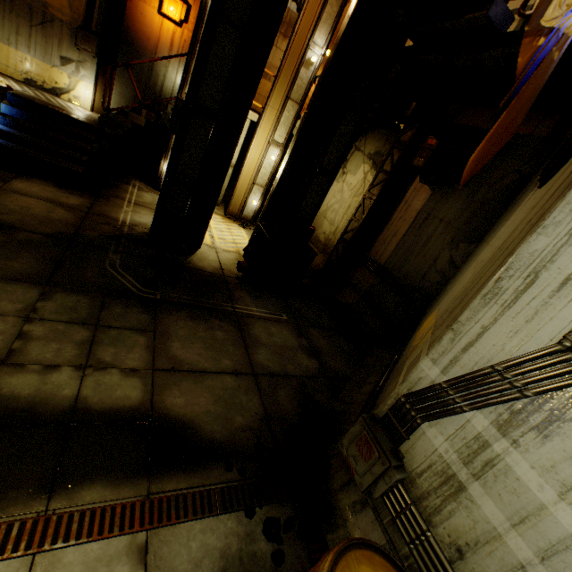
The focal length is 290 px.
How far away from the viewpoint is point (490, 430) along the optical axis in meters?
2.32

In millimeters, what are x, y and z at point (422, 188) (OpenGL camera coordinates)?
(3569, 2562, -7488)

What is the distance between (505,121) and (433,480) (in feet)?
15.0

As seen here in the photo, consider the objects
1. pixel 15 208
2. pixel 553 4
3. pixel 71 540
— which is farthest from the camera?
pixel 15 208

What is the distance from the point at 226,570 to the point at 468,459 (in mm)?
2276

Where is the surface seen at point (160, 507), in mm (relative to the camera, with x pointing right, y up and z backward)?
(-1146, -2018, -2609)

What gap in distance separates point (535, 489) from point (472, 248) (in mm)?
5147

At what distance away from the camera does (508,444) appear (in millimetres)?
2207

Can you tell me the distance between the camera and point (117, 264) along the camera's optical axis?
17.7 ft

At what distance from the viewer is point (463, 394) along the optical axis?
252cm

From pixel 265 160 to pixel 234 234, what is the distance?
3.16m

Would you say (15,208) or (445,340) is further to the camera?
(15,208)

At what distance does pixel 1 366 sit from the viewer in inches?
119

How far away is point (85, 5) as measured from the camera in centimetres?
871

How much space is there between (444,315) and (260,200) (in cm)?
899

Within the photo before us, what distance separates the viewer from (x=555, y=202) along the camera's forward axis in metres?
2.36

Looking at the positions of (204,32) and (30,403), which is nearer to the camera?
(30,403)

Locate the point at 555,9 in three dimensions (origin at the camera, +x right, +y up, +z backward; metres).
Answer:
(3.69, 3.79, -3.92)

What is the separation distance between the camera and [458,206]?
21.5ft

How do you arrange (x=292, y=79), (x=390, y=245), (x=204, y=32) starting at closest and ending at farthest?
(x=204, y=32)
(x=390, y=245)
(x=292, y=79)

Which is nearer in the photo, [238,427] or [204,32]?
[238,427]

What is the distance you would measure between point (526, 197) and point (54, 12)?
1329 cm

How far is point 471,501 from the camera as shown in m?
2.33
